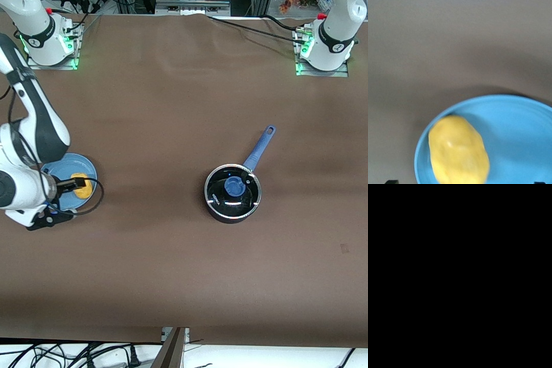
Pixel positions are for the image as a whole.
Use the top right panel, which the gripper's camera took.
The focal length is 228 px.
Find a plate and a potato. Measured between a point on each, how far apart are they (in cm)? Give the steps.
Plate: at (541, 149), depth ≈ 25.9 cm
Potato: at (459, 155), depth ≈ 21.8 cm
Offset across the image ≈ 8.9 cm
Depth offset = 25.9 - 21.8 = 4.1 cm
Total distance = √(offset across the image² + depth offset²) = √(8.9² + 4.1²) = 9.8 cm
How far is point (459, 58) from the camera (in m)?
0.229
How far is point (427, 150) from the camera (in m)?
0.256
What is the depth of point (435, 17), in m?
0.215
